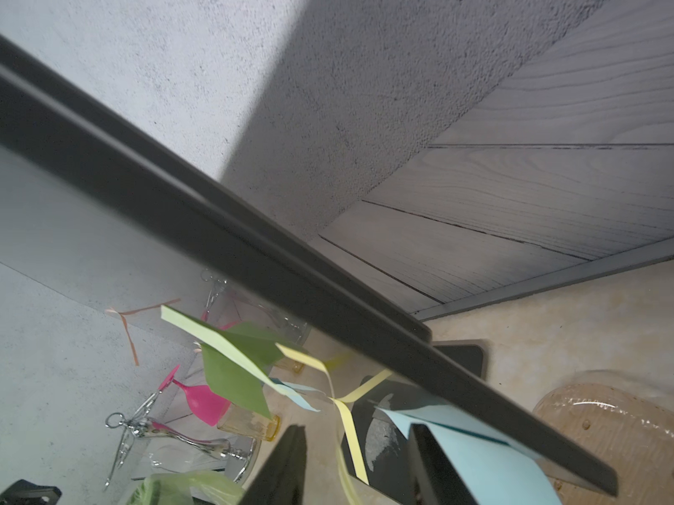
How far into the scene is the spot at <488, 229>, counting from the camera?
14 inches.

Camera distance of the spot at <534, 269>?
15 inches.

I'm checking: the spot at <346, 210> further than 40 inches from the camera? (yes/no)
No.

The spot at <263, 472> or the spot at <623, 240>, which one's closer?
The spot at <263, 472>.

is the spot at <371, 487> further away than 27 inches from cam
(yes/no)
No.

